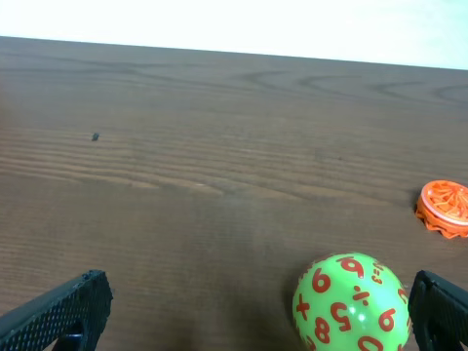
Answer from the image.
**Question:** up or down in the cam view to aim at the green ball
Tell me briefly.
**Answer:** Direction: down.

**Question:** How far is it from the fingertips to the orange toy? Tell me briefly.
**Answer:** 0.235 m in a straight line.

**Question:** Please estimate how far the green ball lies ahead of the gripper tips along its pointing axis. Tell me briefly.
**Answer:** 0.044 m or so.

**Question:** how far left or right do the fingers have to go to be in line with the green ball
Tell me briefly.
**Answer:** About 0.049 m to the right, I think.

